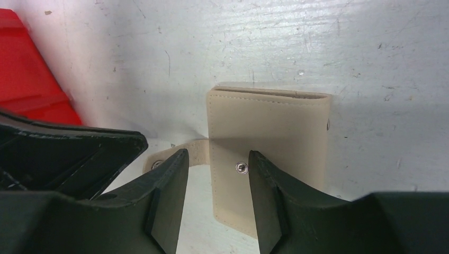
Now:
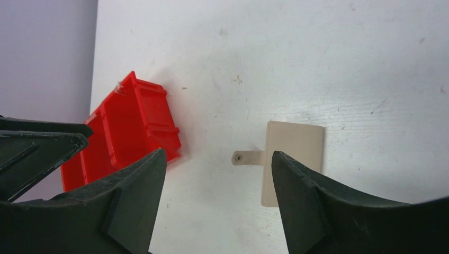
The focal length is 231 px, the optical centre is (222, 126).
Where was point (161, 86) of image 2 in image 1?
[13, 12]
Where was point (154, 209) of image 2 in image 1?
on the gripper
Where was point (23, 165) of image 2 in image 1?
moved
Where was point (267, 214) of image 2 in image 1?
[228, 235]
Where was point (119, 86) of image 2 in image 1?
out of view
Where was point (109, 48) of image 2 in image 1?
out of view
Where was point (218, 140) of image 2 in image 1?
[131, 115]
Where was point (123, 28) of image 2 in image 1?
out of view
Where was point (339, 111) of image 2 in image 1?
[381, 54]
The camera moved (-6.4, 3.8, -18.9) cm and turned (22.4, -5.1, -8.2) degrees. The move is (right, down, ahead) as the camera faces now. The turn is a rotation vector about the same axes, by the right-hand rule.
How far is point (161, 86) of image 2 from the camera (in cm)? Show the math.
Match in image 1: (13, 12)
Lens distortion: small
Without the rotation = (13, 12) rotated by (-22.4, 5.1, 8.2) degrees = (77, 92)
Shift in x = 77 - 161 = -84 px
Pixels from centre = 77 - 222 = -145 px
Depth = (focal length × move right - pixels from centre × move ahead) / shift = (231 × (-6.4) - (-145) × (-18.9)) / (-84) = (-1478.4 - 2740.5) / (-84) = -4218.9 / (-84) = 50.2 cm
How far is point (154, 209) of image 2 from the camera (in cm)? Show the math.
Match in image 1: it moves with the camera, so can't triangulate
Estimated depth ≈ 12.3 cm
